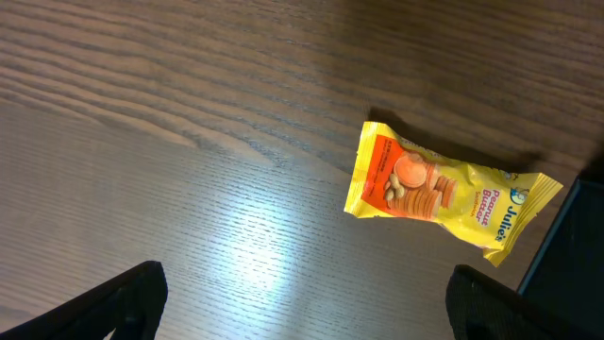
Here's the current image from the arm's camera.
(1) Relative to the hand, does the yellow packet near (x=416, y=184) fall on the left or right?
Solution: Right!
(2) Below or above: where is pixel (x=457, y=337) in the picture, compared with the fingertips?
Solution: In the picture, pixel (x=457, y=337) is below the fingertips.
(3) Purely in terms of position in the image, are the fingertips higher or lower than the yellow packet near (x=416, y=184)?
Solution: In the image, the fingertips appear lower than the yellow packet near (x=416, y=184).
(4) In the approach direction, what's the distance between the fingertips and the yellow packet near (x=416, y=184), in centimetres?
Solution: About 9.6 centimetres along the axis.
